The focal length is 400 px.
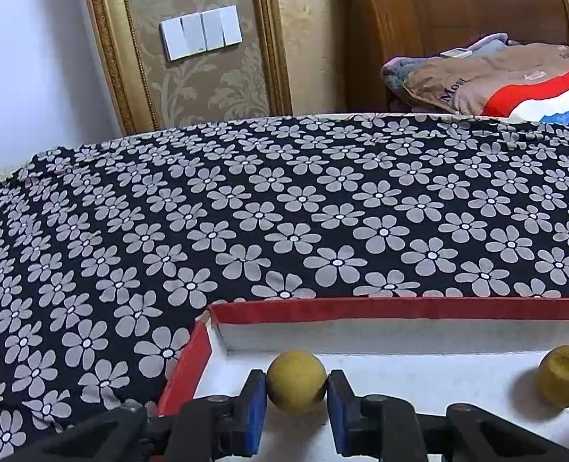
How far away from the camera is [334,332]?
7.02 inches

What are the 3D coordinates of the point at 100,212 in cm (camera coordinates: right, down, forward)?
(-17.5, -2.2, 35.3)

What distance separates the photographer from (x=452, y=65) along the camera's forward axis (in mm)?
937

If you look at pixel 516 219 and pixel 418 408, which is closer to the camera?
pixel 418 408

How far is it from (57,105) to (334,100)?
0.734 meters

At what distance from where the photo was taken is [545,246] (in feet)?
0.803

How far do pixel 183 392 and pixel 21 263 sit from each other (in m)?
0.256

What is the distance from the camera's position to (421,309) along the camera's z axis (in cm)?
16.7

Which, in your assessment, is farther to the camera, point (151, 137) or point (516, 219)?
point (151, 137)

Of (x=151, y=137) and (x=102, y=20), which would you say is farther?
(x=102, y=20)

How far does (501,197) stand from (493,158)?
7.6 centimetres

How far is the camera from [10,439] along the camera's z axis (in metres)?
0.166

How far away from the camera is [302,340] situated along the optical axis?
0.598ft

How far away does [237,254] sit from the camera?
0.276m

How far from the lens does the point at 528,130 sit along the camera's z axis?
1.294 feet

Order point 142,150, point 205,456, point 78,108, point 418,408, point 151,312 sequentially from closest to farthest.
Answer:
point 205,456, point 418,408, point 151,312, point 142,150, point 78,108

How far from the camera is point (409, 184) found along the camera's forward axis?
323mm

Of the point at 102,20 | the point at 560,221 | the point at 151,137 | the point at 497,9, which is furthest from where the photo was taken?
the point at 497,9

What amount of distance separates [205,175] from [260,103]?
61.9 centimetres

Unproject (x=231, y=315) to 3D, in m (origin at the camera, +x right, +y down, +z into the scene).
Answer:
(-0.024, 0.038, 0.177)

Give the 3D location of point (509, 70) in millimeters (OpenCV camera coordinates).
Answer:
(643, -494, 963)

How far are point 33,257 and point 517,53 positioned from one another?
144.2cm

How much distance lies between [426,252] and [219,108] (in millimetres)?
735
